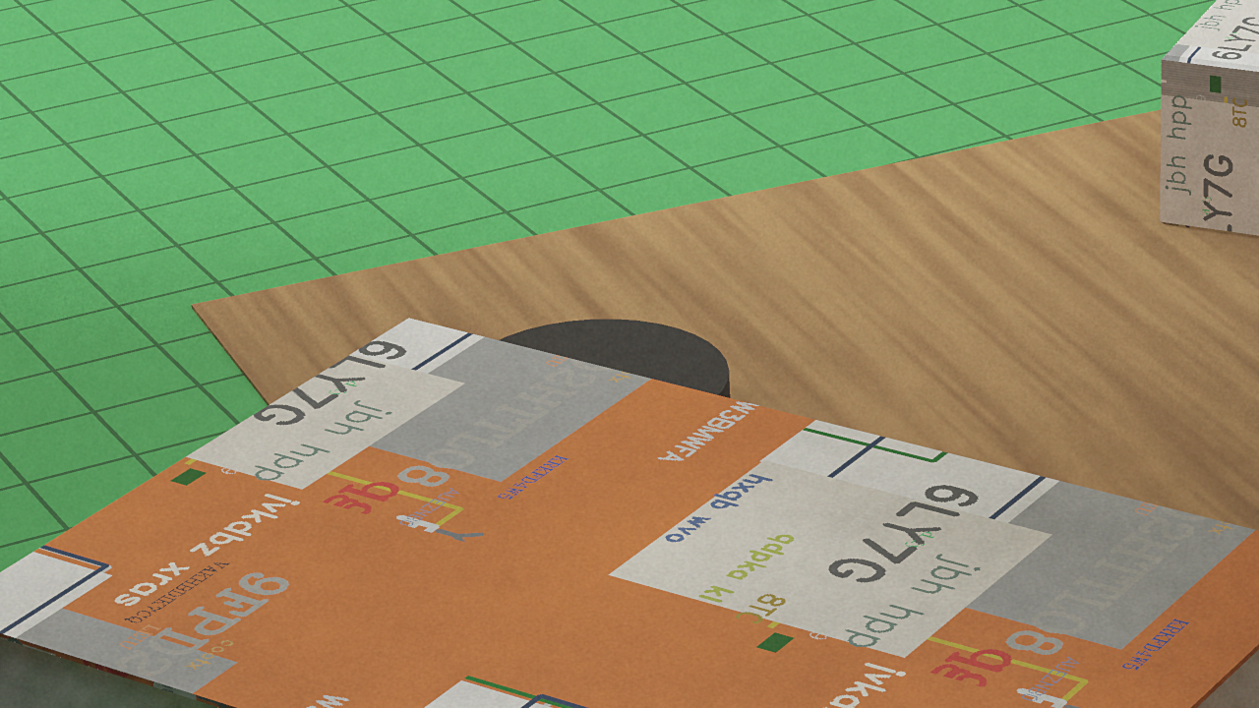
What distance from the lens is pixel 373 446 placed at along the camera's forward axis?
756mm

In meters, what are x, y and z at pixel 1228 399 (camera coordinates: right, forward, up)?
(0.112, 0.835, -0.009)

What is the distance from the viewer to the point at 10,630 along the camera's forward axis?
70.2 centimetres

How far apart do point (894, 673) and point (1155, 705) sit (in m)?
0.04

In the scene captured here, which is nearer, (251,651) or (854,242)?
(251,651)

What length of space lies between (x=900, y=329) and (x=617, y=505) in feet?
0.49

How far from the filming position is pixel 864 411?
83.8cm

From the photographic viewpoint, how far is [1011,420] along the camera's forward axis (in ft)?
2.73

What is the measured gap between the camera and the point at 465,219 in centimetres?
93.0

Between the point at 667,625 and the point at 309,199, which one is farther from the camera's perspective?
the point at 309,199

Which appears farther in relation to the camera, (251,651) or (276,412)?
(276,412)

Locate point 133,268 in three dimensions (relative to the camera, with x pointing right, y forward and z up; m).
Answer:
(-0.102, 0.915, 0.017)

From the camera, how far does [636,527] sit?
72.5cm

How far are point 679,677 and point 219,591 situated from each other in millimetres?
80

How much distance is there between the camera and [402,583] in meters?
0.71

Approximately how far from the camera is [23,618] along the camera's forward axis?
70.6cm

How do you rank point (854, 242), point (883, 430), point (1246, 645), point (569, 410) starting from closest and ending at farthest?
1. point (1246, 645)
2. point (569, 410)
3. point (883, 430)
4. point (854, 242)

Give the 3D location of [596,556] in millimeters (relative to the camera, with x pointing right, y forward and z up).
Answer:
(-5, 717, -33)

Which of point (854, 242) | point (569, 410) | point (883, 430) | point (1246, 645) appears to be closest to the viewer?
point (1246, 645)

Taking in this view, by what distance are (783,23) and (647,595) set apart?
343mm

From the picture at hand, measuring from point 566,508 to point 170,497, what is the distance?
0.07 m

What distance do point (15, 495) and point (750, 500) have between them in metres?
0.16

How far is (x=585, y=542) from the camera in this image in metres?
0.72
